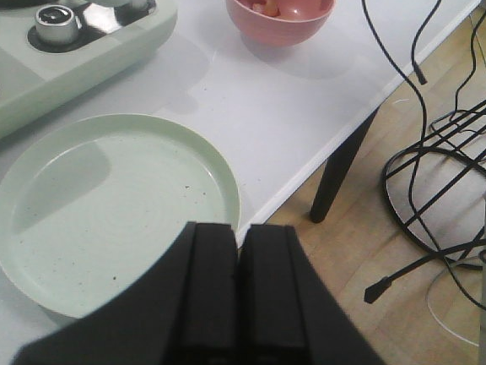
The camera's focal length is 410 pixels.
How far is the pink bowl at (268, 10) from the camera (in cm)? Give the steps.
Physical size ≈ 12.3 cm
Edge pixels: (228, 10), (330, 10)
Size in the image = 330 - 228 = 102 px
Depth = focal length × physical size / size in the image = 410 × 12.3 / 102 = 49.4 cm
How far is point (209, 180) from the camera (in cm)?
36.8
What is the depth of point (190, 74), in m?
0.462
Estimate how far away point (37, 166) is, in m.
0.343
